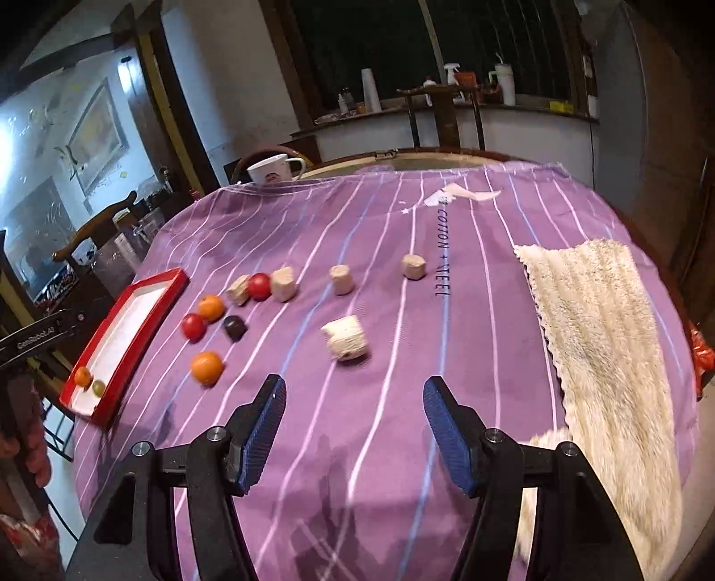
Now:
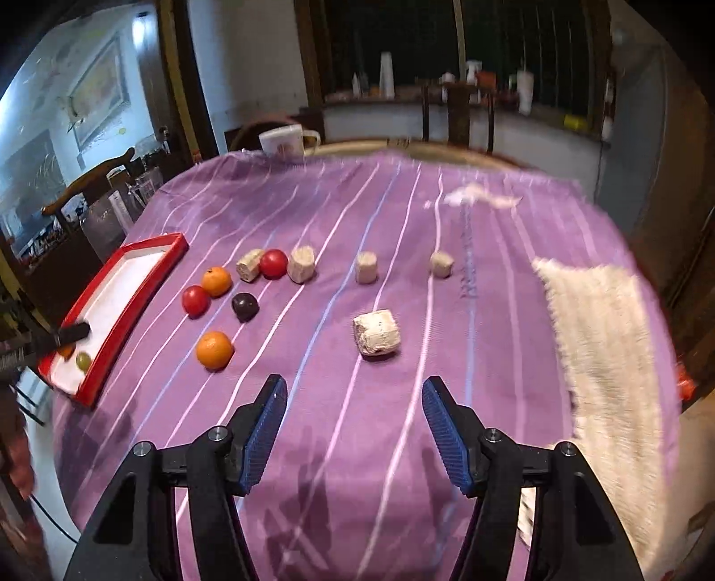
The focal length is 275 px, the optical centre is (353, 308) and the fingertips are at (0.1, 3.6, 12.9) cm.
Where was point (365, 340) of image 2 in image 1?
[332, 346]
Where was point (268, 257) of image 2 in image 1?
[254, 281]
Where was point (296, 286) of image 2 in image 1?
[280, 305]
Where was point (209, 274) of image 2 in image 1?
[203, 302]
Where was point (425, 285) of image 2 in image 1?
[399, 289]
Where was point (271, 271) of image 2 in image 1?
[258, 294]
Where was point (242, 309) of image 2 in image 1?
[232, 330]
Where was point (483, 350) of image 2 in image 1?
[459, 345]
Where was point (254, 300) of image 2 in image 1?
[241, 321]
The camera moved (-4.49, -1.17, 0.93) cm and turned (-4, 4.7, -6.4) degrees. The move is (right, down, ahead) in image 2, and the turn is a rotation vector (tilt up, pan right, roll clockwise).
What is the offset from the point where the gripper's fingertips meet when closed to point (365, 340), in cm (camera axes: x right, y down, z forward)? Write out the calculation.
In image 1: (332, 346)
Lens distortion: small
Without the rotation = (332, 346) rotated by (4, -4.7, 6.4) degrees = (306, 323)
Shift in x = 306 - 365 = -59 px
Pixels from centre = 306 - 353 = -47 px
Depth = (focal length × move right - pixels from centre × move ahead) / shift = (275 × (-4.49) - (-47) × 0.93) / (-59) = (-1234.75 - (-43.71)) / (-59) = -1191.04 / (-59) = 20.2 cm
Right of the camera = (x - centre x) × depth / focal length = (365 - 353) × 20.2 / 275 = 0.9 cm
Down from the camera = (y - centre y) × depth / focal length = (340 - 308) × 20.2 / 275 = 2.4 cm
Offset = (right, down, depth) - fingertips = (0.9, 2.4, 20.2) - (0.1, 3.6, 12.9) = (0.8, -1.2, 7.3) cm
If I closed now, would that point be between the fingertips? no
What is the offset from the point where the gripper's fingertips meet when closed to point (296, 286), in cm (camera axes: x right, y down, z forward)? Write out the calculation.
In image 1: (280, 305)
Lens distortion: small
Without the rotation = (280, 305) rotated by (4, -4.7, 6.4) degrees = (257, 276)
Shift in x = 257 - 296 = -39 px
Pixels from centre = 257 - 353 = -96 px
Depth = (focal length × move right - pixels from centre × move ahead) / shift = (275 × (-4.49) - (-96) × 0.93) / (-39) = (-1234.75 - (-89.28)) / (-39) = -1145.47 / (-39) = 29.4 cm
Right of the camera ≈ -6.2 cm
Down from the camera ≈ -2.3 cm
Offset = (right, down, depth) - fingertips = (-6.2, -2.3, 29.4) - (0.1, 3.6, 12.9) = (-6.3, -5.9, 16.5) cm
If I closed now, would that point be between the fingertips? no
